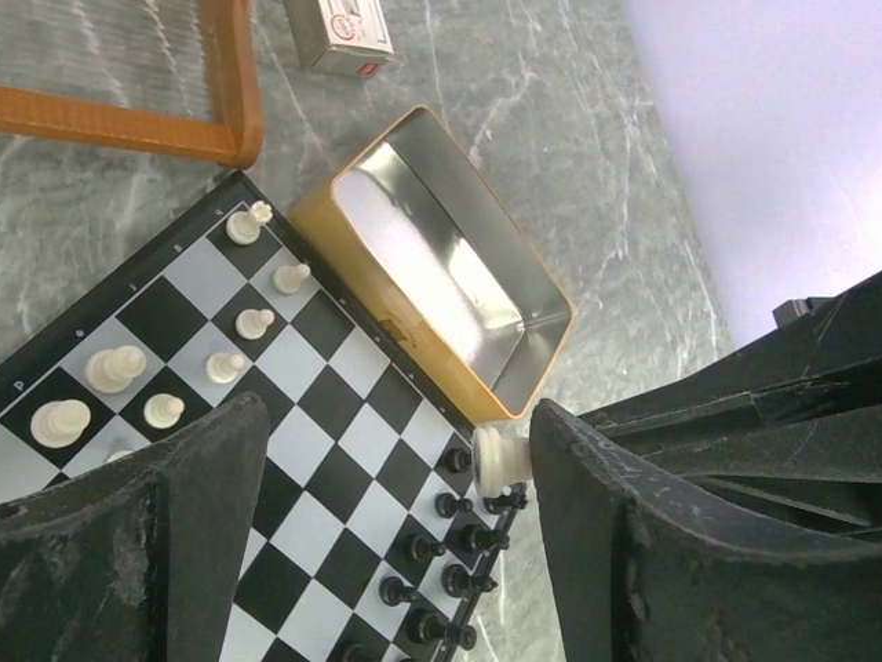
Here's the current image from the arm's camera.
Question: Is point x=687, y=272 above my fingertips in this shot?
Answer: yes

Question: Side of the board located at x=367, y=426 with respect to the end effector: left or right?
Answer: left

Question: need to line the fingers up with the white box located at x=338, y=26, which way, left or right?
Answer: left

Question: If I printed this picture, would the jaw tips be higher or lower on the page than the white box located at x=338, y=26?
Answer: lower

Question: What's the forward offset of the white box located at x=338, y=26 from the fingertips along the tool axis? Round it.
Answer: 0.31 metres

